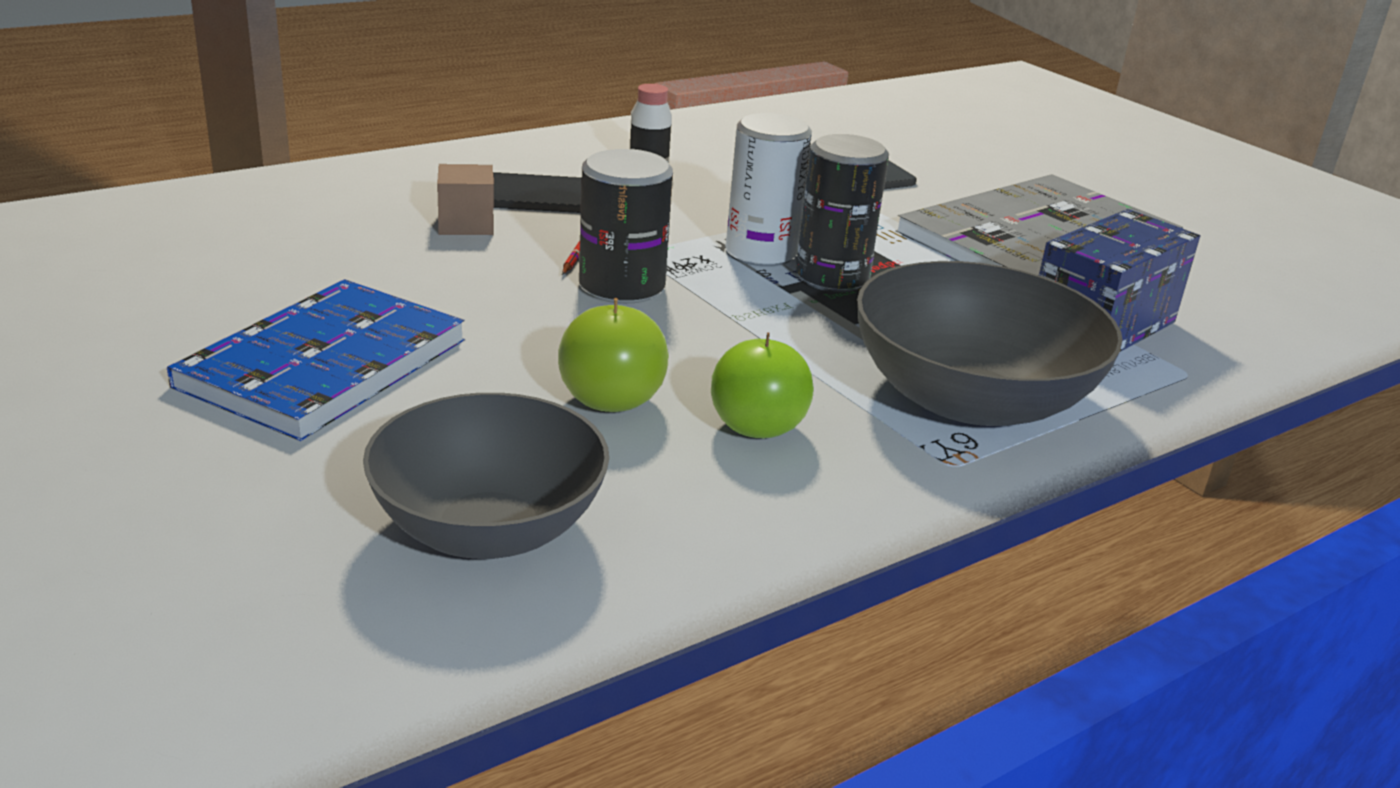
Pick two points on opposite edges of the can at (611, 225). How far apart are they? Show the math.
True size ~ 7.3 cm
Edge pixels: (580, 225), (669, 227)
Size in pixels = sqrt((669 - 580)**2 + (227 - 225)**2) = 89 px
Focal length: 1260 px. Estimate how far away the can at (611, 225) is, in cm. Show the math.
Distance from the camera = focal length * true size / size in pixels = 1260 * 7.3 / 89 = 103.3 cm
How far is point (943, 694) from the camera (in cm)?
193.6
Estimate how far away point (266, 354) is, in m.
0.897
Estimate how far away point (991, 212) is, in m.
1.237
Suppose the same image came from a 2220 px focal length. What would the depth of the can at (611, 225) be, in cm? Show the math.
Distance from the camera = focal length * true size / size in pixels = 2220 * 7.3 / 89 = 182.1 cm
